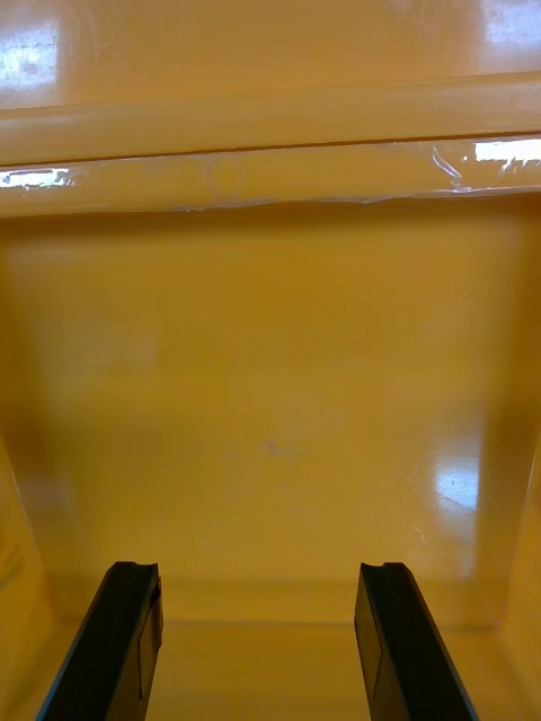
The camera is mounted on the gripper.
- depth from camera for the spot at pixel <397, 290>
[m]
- approx. 0.213 m
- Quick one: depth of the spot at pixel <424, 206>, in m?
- approx. 0.198 m
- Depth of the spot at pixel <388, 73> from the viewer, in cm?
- approx. 18.0 cm
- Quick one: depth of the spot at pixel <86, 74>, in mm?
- approx. 186 mm
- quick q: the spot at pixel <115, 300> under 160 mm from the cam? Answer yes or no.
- no
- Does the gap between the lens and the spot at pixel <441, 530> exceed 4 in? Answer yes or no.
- yes
